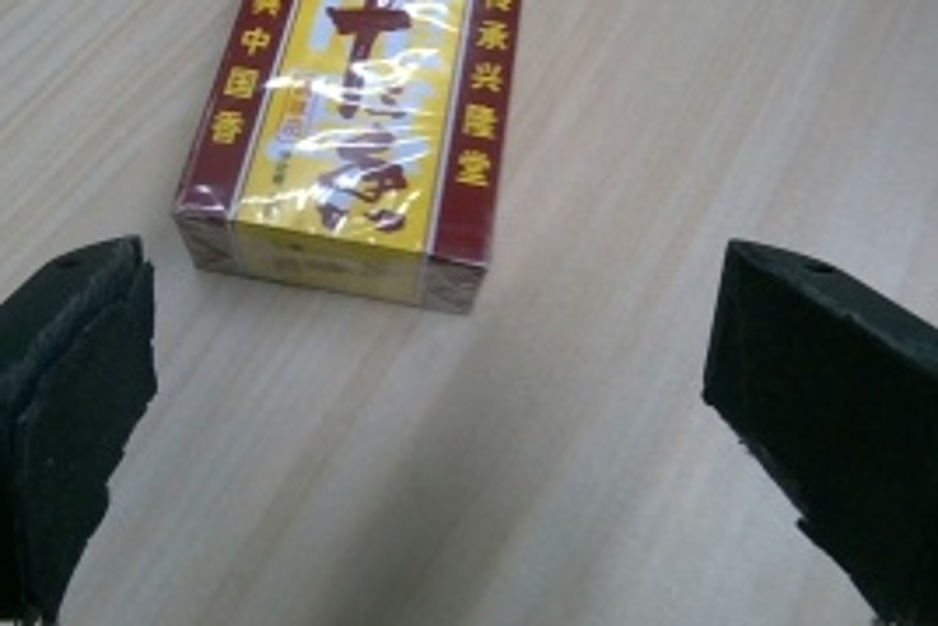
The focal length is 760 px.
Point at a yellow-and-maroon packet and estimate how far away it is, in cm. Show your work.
Pixel: (344, 155)
Opposite edges: (235, 30), (508, 74)
Apparent size = √((508 − 235)² + (74 − 30)²) = 277 px
Actual size ≈ 5.7 cm
Depth = focal length × actual size / apparent size = 760 × 5.7 / 277 = 15.6 cm
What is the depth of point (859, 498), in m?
0.074
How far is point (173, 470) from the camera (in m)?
0.142
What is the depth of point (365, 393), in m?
0.149
